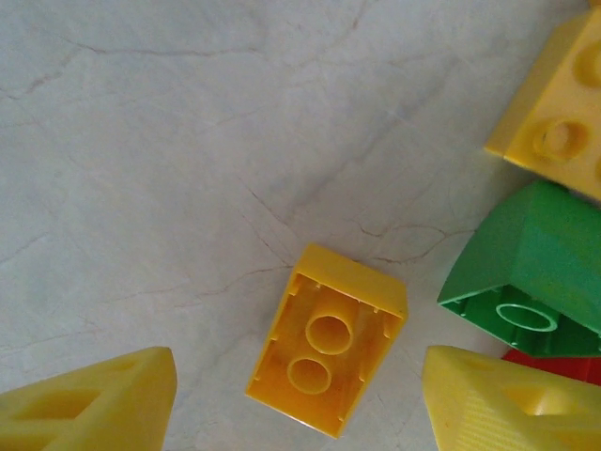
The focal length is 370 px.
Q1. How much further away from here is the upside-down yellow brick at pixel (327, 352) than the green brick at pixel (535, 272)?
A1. 2.6 centimetres.

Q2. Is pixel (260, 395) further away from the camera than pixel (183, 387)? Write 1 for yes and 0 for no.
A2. 0

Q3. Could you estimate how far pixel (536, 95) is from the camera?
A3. Around 7.8 centimetres.

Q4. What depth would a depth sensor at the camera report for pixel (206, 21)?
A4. That's 10.5 centimetres.

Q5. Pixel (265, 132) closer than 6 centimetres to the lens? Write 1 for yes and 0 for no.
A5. 0

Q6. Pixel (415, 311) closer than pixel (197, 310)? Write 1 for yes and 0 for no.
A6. 1

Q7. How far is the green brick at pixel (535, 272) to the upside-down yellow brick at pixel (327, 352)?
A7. 5.5 centimetres

